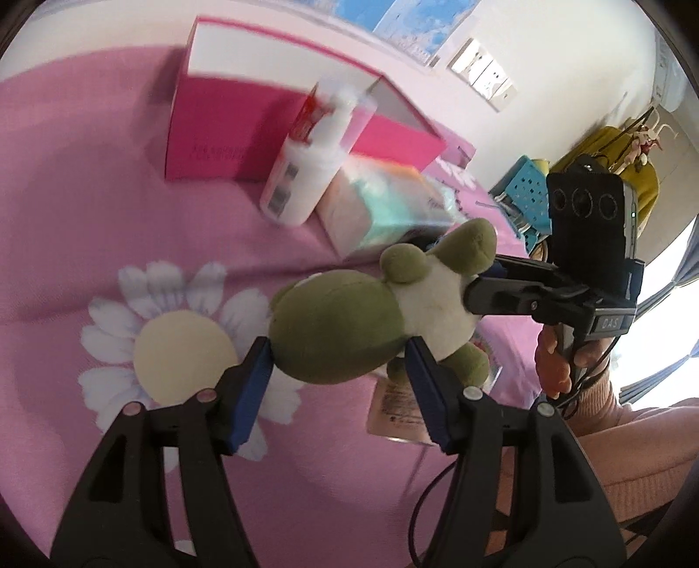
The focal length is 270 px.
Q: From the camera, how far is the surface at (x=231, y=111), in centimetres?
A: about 14.4 centimetres
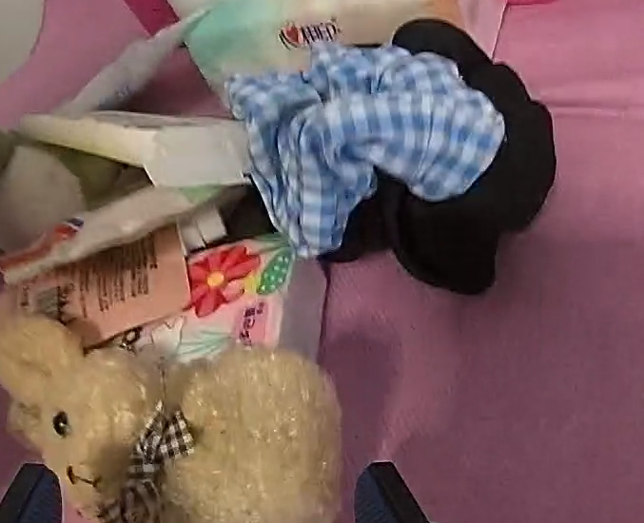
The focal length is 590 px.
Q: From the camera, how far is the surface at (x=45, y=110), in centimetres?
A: about 42.0 centimetres
